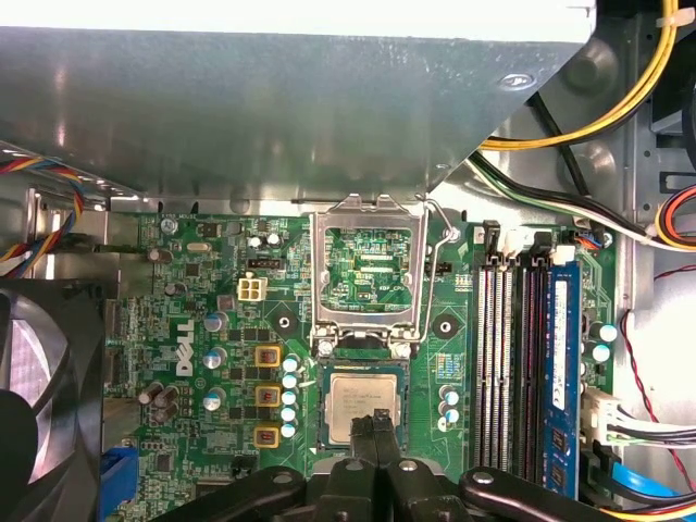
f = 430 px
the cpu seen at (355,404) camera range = 0.20 m
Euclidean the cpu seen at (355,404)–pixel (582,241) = 0.12 m
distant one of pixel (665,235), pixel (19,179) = Pixel (665,235)
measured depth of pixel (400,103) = 0.09 m
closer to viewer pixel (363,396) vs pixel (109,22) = Pixel (109,22)
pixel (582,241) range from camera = 0.19 m
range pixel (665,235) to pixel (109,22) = 0.21 m
